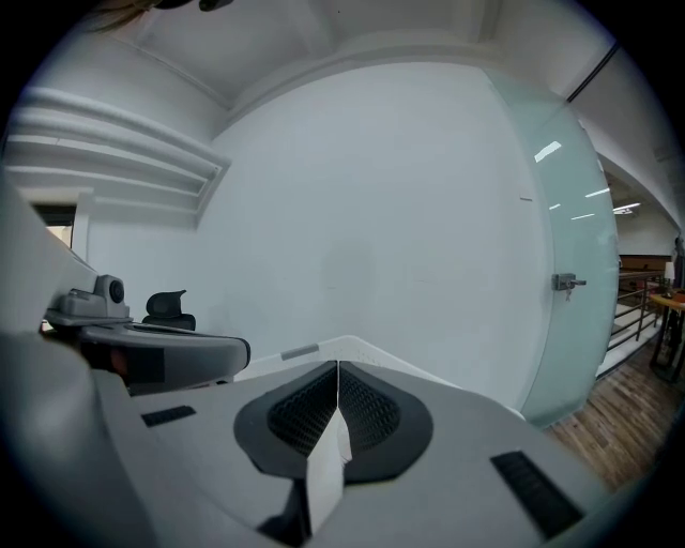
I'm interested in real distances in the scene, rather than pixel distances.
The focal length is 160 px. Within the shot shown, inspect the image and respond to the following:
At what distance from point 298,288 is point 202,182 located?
133.2 cm

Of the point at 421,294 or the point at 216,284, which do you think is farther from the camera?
the point at 216,284

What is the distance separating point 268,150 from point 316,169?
0.42m

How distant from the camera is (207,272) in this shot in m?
1.09

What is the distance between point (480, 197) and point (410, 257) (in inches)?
17.53

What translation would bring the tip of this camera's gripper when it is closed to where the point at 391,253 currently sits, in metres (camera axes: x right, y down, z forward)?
(0.234, -0.183, 0.598)

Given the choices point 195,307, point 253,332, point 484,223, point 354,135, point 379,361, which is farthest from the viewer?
point 195,307

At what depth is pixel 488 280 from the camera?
58.9 centimetres

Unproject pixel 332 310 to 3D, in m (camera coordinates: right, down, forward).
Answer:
(-0.043, 0.148, 0.817)

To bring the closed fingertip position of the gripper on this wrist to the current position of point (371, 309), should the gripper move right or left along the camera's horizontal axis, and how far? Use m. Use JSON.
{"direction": "right", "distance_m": 0.156}

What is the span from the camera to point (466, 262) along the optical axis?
2.012 ft

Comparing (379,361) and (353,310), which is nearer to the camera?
(379,361)

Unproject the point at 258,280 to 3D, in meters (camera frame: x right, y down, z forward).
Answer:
(-0.506, -0.007, 0.934)

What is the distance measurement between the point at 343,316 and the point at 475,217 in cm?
78.5

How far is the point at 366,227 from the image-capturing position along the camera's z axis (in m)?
0.72

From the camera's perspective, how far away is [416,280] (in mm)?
687

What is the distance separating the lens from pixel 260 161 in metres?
0.84

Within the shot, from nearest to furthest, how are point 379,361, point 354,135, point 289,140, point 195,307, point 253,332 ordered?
point 379,361 → point 354,135 → point 289,140 → point 253,332 → point 195,307

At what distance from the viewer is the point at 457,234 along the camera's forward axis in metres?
0.61

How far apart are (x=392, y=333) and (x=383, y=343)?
0.07 m

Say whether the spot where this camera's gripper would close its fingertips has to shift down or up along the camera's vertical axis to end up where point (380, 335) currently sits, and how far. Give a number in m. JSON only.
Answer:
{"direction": "down", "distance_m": 0.210}

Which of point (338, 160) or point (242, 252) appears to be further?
point (242, 252)

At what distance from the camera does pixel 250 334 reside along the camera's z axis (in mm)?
1012

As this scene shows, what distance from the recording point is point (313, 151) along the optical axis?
743 mm

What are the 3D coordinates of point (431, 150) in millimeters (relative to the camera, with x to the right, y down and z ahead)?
(432, -626, 584)

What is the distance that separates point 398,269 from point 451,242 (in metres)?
0.27

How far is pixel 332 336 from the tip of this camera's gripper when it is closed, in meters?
0.77
